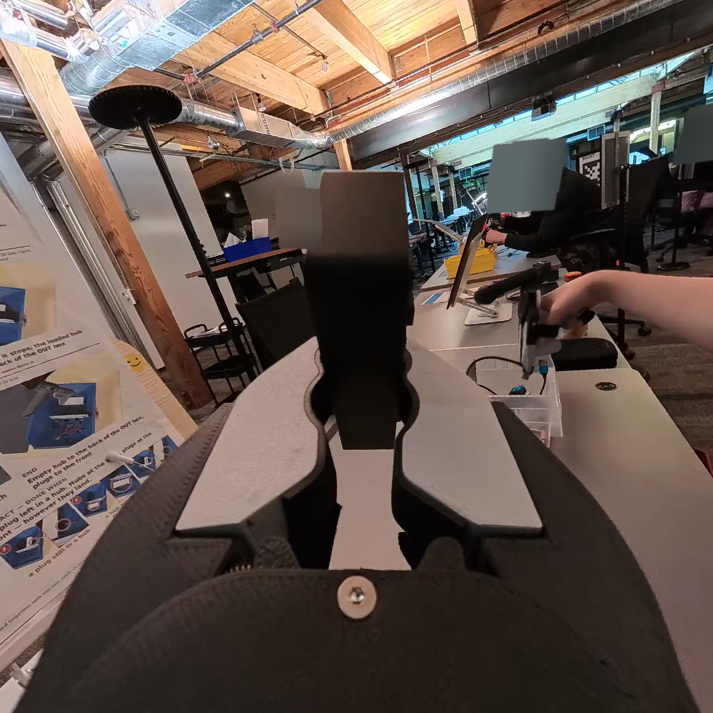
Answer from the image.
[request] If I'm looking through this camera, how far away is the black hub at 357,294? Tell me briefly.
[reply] 80 millimeters, roughly.
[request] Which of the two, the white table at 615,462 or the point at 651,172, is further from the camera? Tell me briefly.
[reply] Probably the point at 651,172.
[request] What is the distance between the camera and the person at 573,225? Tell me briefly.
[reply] Its depth is about 1814 millimeters.
